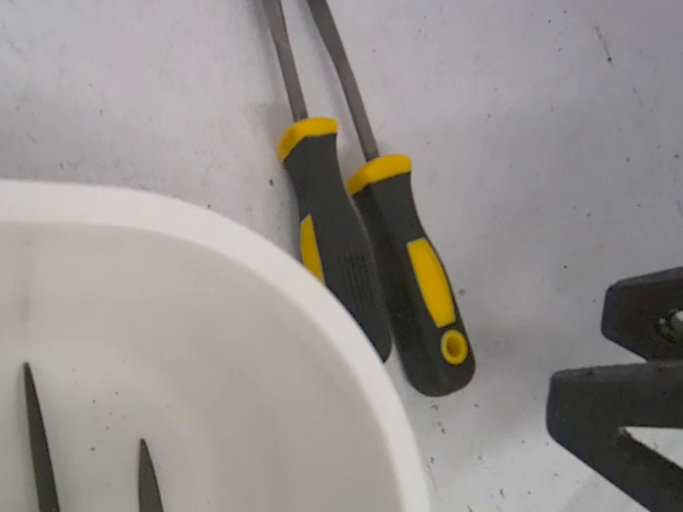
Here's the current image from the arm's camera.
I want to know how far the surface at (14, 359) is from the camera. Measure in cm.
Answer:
It's 14 cm away.
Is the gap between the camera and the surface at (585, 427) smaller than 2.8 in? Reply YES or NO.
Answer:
NO
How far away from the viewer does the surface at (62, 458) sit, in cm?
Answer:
Somewhere near 14 cm.
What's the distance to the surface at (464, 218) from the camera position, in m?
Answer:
Depth: 0.22 m.
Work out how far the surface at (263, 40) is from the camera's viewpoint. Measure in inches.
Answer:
8 in from the camera.
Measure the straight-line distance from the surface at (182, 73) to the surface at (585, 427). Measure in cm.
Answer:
Roughly 13 cm.
